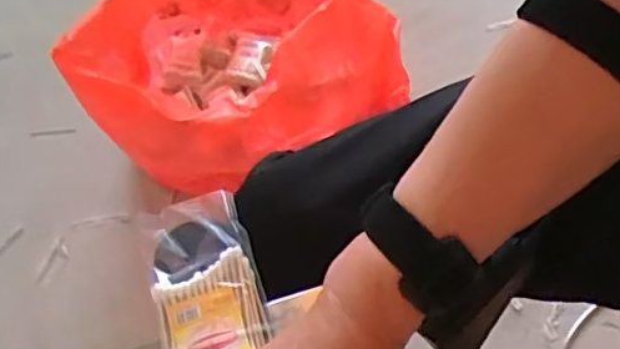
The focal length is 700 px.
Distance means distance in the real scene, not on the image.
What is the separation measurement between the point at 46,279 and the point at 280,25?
50.2 cm

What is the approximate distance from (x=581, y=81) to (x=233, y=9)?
0.899 meters

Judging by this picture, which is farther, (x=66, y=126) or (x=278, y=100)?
(x=66, y=126)

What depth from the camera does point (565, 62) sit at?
286mm

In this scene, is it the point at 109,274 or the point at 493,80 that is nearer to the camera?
the point at 493,80

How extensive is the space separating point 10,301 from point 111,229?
159 millimetres

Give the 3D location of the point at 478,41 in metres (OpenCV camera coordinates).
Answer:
(0.258, -0.202, 1.066)

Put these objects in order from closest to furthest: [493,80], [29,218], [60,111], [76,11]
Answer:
[493,80], [60,111], [29,218], [76,11]

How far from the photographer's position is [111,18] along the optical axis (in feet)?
3.076

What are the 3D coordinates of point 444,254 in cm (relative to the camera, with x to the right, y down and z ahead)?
(6.2, 3.7, 31.8)

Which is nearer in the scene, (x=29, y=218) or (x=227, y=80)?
(x=227, y=80)

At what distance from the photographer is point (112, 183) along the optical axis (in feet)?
3.647

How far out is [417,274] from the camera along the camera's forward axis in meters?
0.318

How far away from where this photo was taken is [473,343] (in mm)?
350

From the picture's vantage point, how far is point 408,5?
1.128 metres

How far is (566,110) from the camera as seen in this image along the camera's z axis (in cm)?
29.3

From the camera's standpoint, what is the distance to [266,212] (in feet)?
1.403

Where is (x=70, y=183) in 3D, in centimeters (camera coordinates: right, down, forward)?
(-38.3, 1.6, 115.2)

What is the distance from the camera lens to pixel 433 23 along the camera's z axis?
1122 millimetres

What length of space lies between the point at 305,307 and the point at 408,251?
105 millimetres

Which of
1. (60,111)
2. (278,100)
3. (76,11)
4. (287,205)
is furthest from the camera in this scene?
(76,11)

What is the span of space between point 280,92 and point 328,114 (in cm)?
8.7

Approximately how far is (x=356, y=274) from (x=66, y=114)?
850 mm
